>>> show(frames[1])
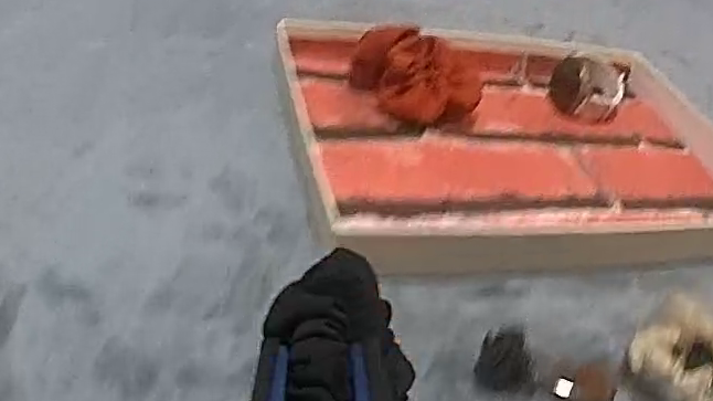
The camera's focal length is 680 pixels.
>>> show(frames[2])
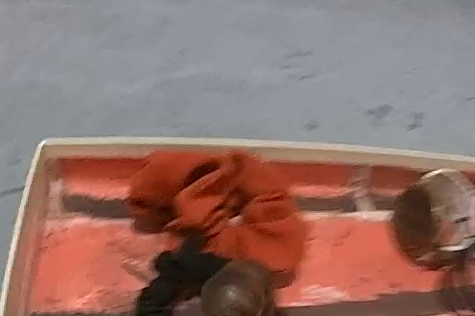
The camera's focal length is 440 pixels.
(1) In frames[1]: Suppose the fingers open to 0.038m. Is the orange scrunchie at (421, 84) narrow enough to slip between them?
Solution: no
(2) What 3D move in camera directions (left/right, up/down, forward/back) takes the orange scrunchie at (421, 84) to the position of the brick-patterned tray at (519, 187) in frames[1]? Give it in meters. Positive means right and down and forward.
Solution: (0.06, 0.07, -0.04)
